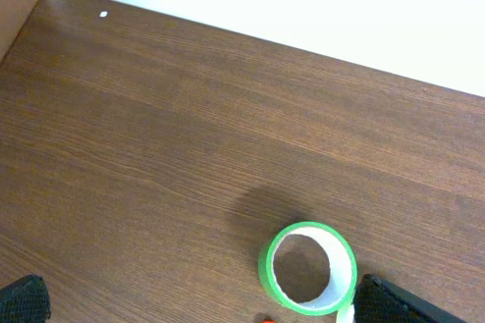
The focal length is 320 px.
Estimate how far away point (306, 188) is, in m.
0.390
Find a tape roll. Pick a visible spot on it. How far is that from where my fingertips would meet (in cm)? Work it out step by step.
Where the fingertips would meet: pixel (200, 290), depth: about 9.5 cm
Tape roll: pixel (337, 294), depth: about 32.0 cm
Ahead = object depth - fingertip depth = 32.0 - 9.5 = 22.5 cm
Right of the fingertips: about 13.5 cm
Down from the fingertips: about 8.4 cm
Straight-line distance = sqrt(ahead^2 + right^2 + down^2) = sqrt(22.5^2 + 13.5^2 + 8.4^2) = 27.6 cm
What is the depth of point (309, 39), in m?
0.434
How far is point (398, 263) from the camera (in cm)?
36.3
